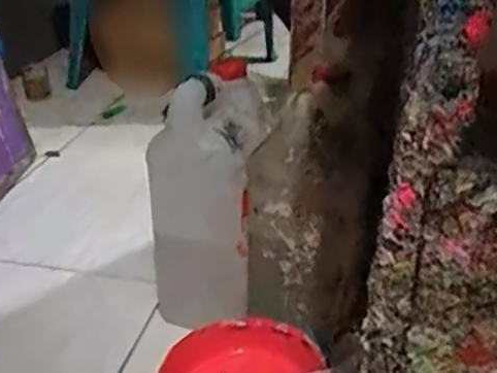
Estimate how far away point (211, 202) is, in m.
0.749
